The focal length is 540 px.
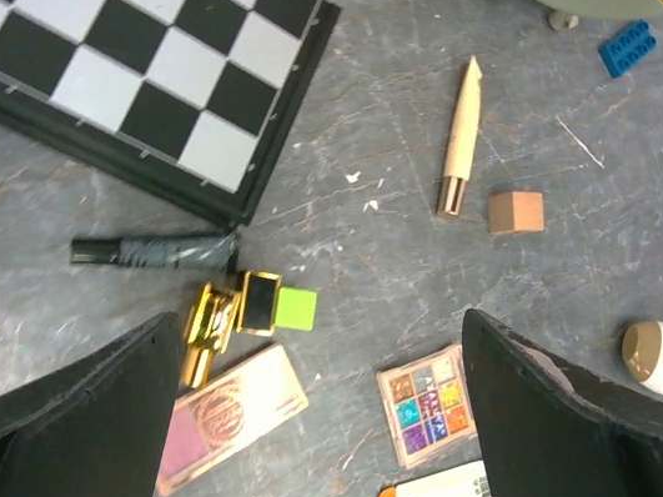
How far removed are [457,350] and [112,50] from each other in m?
0.304

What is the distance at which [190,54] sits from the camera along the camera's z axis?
0.309 meters

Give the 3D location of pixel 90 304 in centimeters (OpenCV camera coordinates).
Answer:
(-14.1, 3.2, 31.3)

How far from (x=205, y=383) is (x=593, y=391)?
274mm

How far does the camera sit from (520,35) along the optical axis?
1.516 ft

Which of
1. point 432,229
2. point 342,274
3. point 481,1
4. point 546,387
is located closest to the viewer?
point 546,387

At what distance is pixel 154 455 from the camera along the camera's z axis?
4.80 inches

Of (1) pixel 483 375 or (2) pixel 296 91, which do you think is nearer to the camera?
(1) pixel 483 375

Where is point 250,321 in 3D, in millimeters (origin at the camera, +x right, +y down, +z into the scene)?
(-49, 44, 327)

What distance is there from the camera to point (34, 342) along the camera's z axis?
300mm

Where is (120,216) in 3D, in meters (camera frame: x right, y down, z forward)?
(-0.127, -0.019, 0.323)

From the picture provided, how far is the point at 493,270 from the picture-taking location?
1.419 feet

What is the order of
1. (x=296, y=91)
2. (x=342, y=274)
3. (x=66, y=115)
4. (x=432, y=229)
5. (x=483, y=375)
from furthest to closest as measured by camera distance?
(x=432, y=229) > (x=342, y=274) > (x=296, y=91) > (x=66, y=115) > (x=483, y=375)

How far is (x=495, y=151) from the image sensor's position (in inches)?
17.37

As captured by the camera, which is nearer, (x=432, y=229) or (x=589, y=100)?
(x=432, y=229)

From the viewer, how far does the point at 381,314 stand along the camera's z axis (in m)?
0.389

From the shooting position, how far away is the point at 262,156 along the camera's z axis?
32.2 cm

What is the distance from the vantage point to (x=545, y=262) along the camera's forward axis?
0.454 metres

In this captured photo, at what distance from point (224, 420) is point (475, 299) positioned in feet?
0.695

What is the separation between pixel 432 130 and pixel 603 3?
165 millimetres

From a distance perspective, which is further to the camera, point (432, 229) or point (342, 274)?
point (432, 229)

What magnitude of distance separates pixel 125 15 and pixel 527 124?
32.3 centimetres

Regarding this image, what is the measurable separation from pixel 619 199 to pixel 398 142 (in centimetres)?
23.7
